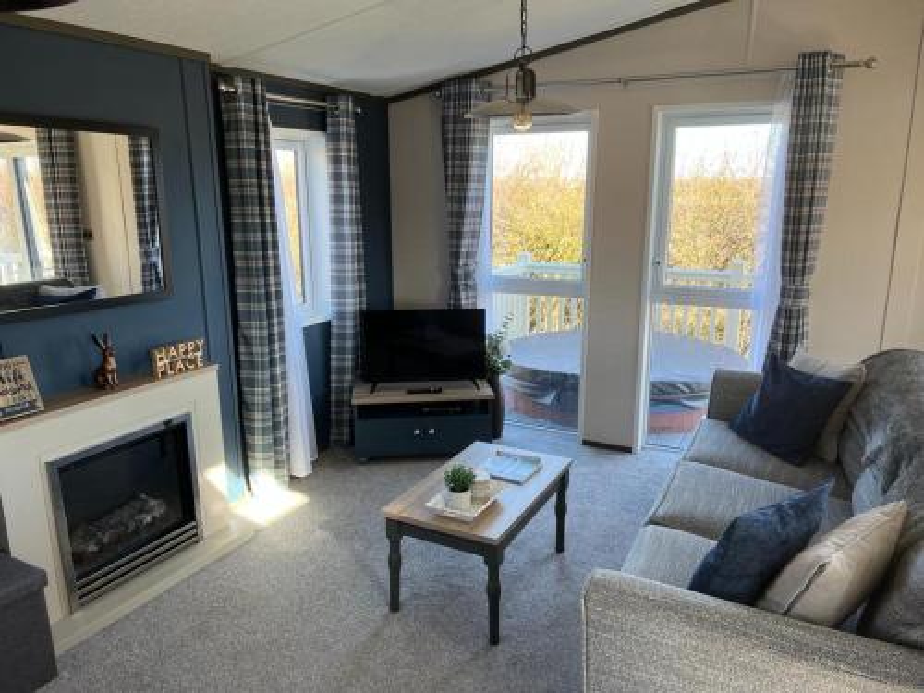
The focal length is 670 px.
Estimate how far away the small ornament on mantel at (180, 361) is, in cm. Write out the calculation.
Edges: (151, 363), (205, 351)
Physical size ≈ 24.9 cm
Apparent size = √((205 − 151)² + (363 − 351)²) = 55 px
Depth = focal length × physical size ÷ apparent size = 670 × 24.9 ÷ 55 = 303.3 cm
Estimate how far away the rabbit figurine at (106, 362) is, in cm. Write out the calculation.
Edges: (103, 333), (107, 389)
Physical size ≈ 23.1 cm
Apparent size = √((107 − 103)² + (389 − 333)²) = 56 px
Depth = focal length × physical size ÷ apparent size = 670 × 23.1 ÷ 56 = 276.4 cm
